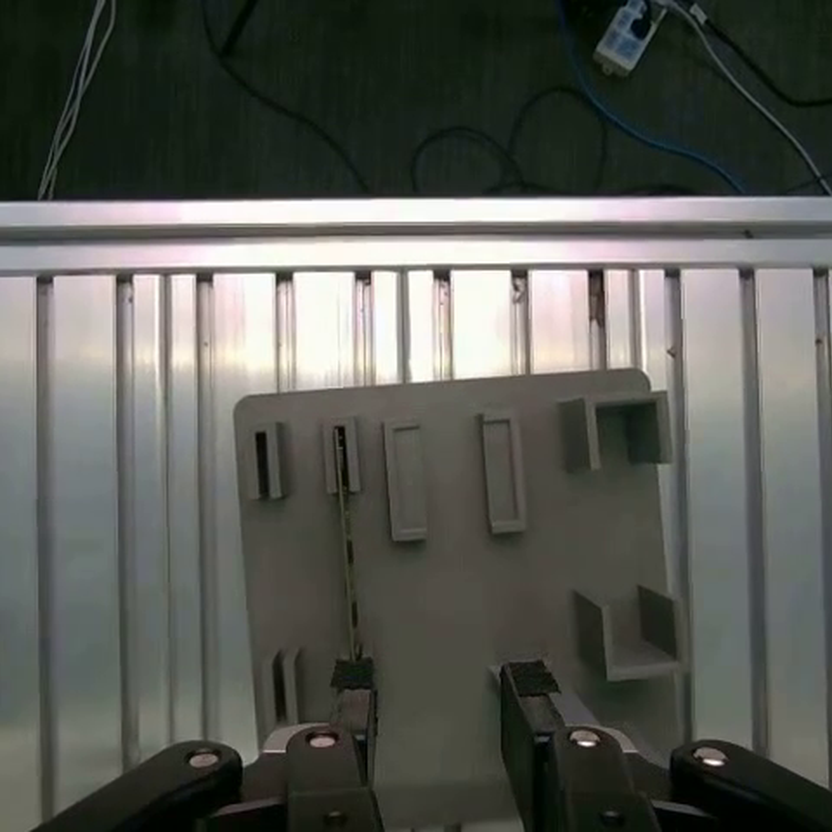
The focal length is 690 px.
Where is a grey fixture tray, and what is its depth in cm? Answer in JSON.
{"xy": [505, 498], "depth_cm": 32.8}
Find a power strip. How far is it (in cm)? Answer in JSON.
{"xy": [619, 51], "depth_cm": 117.7}
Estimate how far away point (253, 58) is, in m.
1.184
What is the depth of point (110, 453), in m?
0.339
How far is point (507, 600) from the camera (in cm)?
33.5
